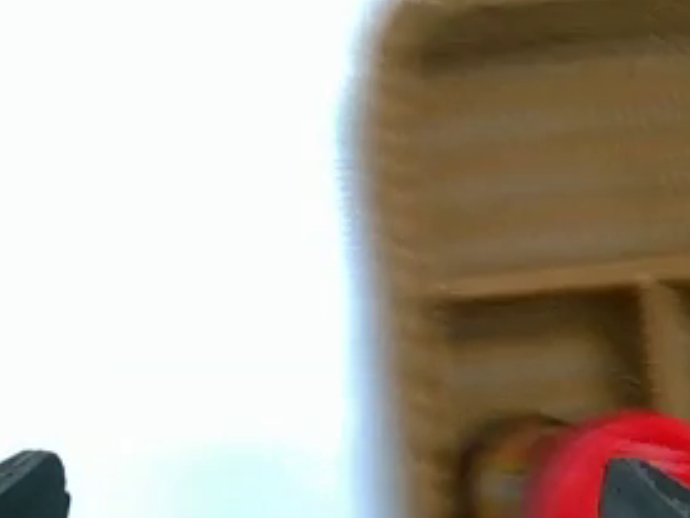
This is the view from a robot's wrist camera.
### From the camera, how far is the spot at (128,252)?
The spot at (128,252) lies at roughly 41.5 cm from the camera.

### Quick one: depth of the spot at (90,78)?
Relative to the camera, the spot at (90,78) sits at a depth of 42.6 cm.

### Any idea how far the spot at (614,200) is from the spot at (335,329)?
distance from the spot at (614,200) to the spot at (335,329) is roughly 13.6 cm

